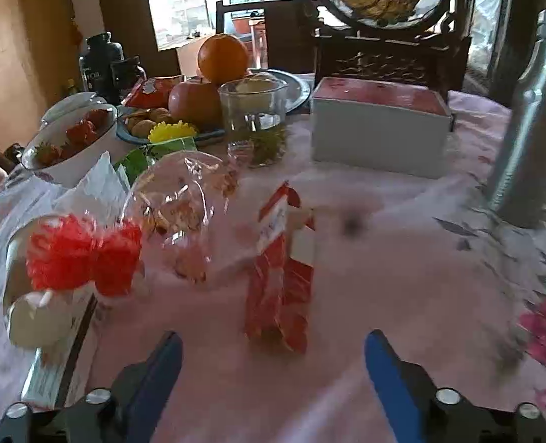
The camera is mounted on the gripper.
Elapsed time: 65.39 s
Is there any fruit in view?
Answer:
Yes, there is fruit on the table.
Find the distance between the red wrapper at pixel column 281, row 276 and the camera. Measure in centimeters. Answer in JSON.
Answer:
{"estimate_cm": 16.4}
Looking at this photo, would you say the surface at column 226, row 328 is nearer to the camera than the surface at column 361, row 102? Answer in JSON.
Answer:
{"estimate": true}
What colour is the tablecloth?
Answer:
The tablecloth is pale pink.
In terms of depth, which comes first from the camera: the pink floral cloth at pixel column 374, row 266 or the orange at pixel column 222, row 58? Answer in JSON.
Answer:
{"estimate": "pink floral cloth"}
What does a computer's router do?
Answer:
A router passes data between networks, such as a home network and the internet.
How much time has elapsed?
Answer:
The elapsed time is 65.39 s.
Work out how far the red wrapper at pixel column 281, row 276 is from the surface at column 285, row 191. Measure in centimeters. Answer in JSON.
Answer:
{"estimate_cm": 7.1}
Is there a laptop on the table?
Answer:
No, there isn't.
